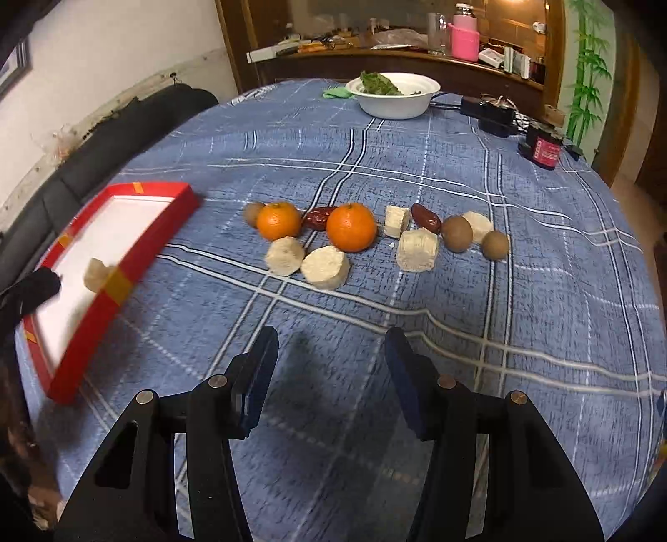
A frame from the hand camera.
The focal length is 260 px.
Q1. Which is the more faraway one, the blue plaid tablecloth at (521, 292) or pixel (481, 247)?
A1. I think pixel (481, 247).

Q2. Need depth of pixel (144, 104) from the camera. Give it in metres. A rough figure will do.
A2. It's 0.81 m away.

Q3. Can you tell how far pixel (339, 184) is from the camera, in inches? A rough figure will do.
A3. 9 in, roughly.

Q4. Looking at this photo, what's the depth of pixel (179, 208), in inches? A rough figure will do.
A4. 9 in, roughly.

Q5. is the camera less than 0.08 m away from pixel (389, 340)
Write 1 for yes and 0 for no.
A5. 0

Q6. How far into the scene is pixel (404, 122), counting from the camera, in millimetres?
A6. About 320 mm from the camera.

